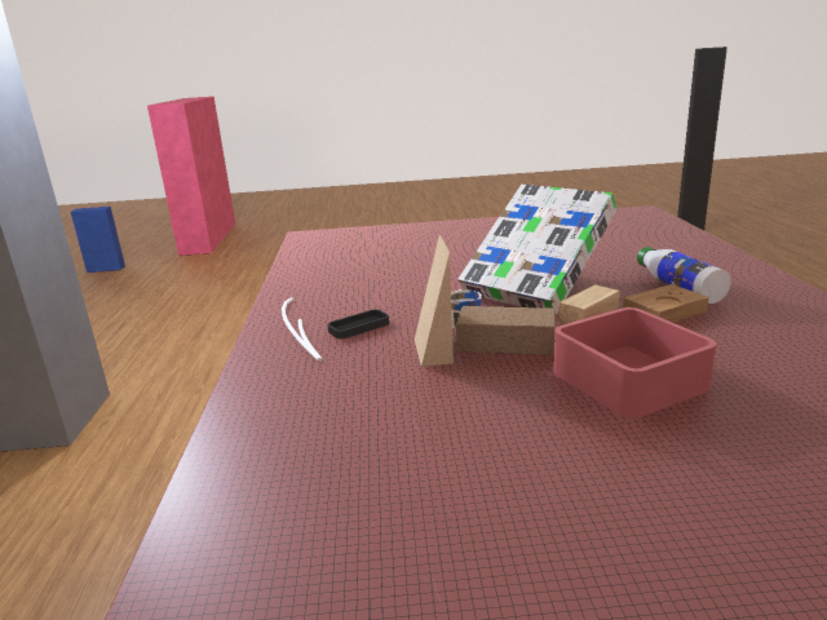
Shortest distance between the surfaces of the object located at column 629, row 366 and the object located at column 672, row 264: 17.0 centimeters
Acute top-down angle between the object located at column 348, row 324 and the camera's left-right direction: 34 degrees
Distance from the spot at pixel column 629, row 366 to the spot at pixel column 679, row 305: 15.9 centimeters
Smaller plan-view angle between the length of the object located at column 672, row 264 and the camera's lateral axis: 73 degrees
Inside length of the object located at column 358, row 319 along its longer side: 7.5 centimeters
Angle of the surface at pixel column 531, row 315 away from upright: 90 degrees
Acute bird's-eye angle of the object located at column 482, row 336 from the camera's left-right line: 12 degrees
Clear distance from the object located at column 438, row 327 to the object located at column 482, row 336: 0.9 centimeters
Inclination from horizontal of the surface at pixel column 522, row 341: 90 degrees
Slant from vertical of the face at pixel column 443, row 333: 0 degrees
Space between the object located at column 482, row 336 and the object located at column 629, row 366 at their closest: 2.5 centimeters
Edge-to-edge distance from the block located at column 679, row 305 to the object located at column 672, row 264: 0.7 centimeters
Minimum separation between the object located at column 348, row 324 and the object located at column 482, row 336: 10.4 centimeters
